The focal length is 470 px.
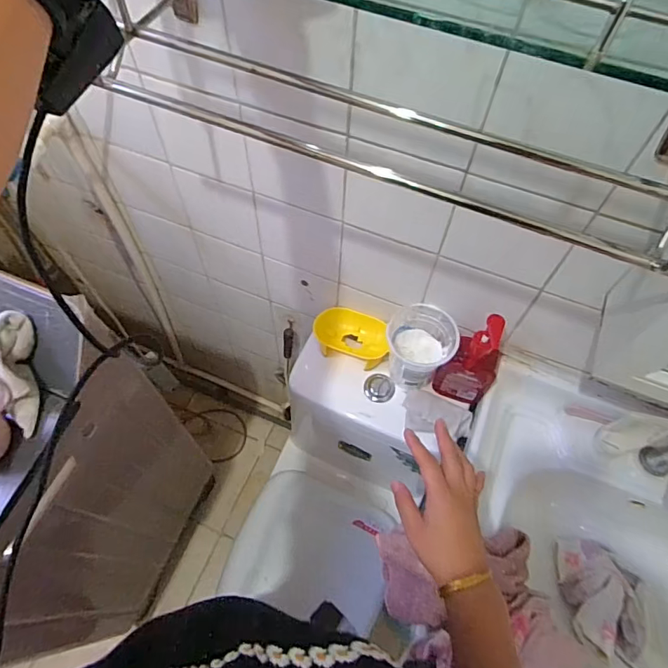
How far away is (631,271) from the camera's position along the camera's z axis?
0.578 m

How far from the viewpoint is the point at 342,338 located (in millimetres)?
951

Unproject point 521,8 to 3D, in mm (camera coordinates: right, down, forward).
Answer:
(163, -283, 420)

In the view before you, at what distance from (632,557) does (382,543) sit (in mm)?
451

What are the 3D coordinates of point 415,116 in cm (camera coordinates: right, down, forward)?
(9.3, -24.9, 54.8)

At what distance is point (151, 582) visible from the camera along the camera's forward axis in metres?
1.262

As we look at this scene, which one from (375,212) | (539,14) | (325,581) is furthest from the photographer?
(325,581)

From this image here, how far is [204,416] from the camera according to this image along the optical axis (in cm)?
168.4

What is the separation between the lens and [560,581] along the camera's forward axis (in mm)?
837

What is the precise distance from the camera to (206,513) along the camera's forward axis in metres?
1.518

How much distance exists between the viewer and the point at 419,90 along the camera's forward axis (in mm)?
521

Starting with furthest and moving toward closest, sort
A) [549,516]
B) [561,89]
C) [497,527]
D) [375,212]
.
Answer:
[549,516], [497,527], [375,212], [561,89]

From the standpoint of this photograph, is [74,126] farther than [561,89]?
Yes

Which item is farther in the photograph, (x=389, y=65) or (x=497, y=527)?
(x=497, y=527)

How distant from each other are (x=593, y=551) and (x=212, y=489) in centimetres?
113.5

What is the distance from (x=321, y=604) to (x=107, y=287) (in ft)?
3.264

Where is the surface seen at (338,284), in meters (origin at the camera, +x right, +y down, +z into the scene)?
(0.008, -0.091, 0.878)

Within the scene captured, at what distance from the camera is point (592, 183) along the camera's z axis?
0.521 metres

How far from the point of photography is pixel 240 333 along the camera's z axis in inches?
50.91

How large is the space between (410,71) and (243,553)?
95.8 centimetres

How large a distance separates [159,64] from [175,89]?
34mm

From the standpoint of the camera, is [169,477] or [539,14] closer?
[539,14]

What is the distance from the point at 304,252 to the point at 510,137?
1.359ft
